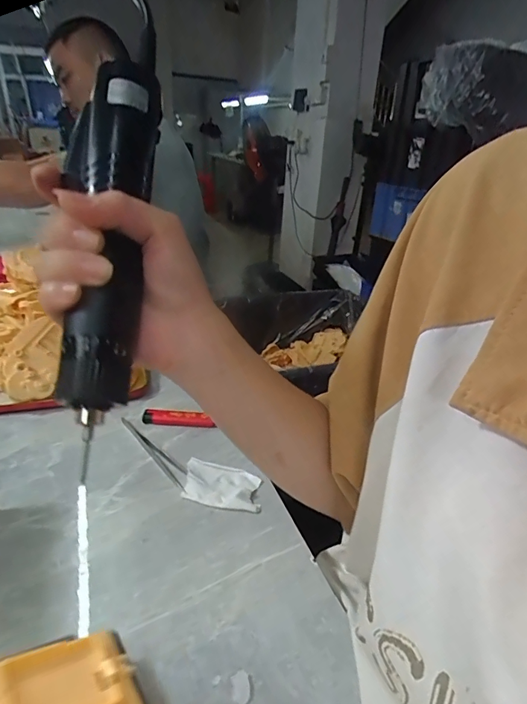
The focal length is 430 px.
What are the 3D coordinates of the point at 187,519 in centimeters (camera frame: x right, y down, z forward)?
(-6.4, 14.1, 35.9)

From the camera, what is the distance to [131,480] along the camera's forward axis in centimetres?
39.8

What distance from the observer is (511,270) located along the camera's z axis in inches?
7.51

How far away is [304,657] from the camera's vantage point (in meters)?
0.268

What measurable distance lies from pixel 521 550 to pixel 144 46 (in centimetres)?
34.0

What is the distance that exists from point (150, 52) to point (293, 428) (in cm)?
25.4

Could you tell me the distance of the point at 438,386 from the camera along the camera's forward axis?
216 mm

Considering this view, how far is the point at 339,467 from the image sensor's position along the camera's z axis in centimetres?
28.2

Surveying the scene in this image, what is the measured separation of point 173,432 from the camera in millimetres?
463

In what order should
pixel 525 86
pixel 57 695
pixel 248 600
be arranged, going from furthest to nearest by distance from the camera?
1. pixel 525 86
2. pixel 248 600
3. pixel 57 695

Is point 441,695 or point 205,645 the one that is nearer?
point 441,695

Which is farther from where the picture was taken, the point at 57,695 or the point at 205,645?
the point at 205,645

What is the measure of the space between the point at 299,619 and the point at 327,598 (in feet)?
0.085

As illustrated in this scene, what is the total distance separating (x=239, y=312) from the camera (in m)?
1.095

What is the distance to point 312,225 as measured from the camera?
8.979ft

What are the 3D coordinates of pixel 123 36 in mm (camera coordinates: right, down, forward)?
(-82, -184, 249)

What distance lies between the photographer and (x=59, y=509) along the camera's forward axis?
1.186 feet

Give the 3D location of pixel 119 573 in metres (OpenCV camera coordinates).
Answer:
(-0.106, 0.162, 0.312)

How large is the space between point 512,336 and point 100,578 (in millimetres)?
308

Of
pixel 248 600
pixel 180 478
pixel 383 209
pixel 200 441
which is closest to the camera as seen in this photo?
pixel 248 600

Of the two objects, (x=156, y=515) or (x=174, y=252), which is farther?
(x=156, y=515)

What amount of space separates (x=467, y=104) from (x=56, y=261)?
1658 mm

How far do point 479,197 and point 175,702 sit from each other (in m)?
0.323
